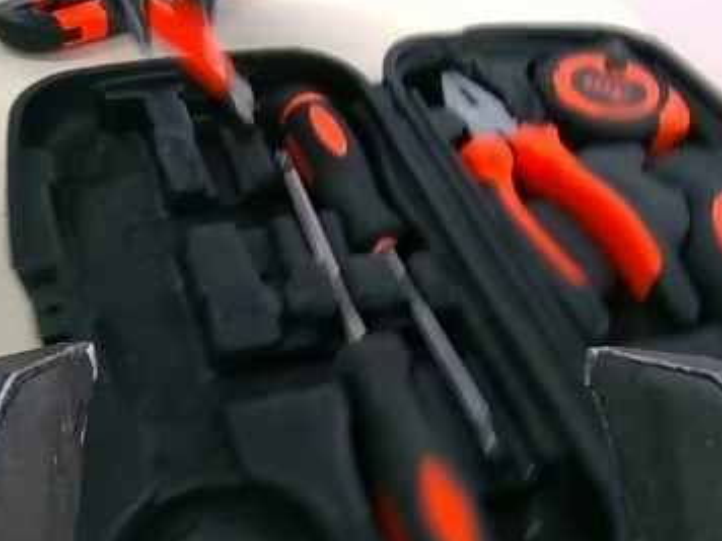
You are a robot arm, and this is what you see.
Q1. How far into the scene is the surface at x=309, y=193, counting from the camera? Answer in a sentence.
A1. Relative to the camera, the surface at x=309, y=193 sits at a depth of 29.9 cm.

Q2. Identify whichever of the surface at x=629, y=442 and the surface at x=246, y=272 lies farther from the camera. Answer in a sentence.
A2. Of the surface at x=629, y=442 and the surface at x=246, y=272, the more remote from the camera is the surface at x=246, y=272.

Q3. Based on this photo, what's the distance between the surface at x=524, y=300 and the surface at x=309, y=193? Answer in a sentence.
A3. The estimated distance from the surface at x=309, y=193 to the surface at x=524, y=300 is 9.0 cm.

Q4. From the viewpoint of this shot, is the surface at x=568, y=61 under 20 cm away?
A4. No

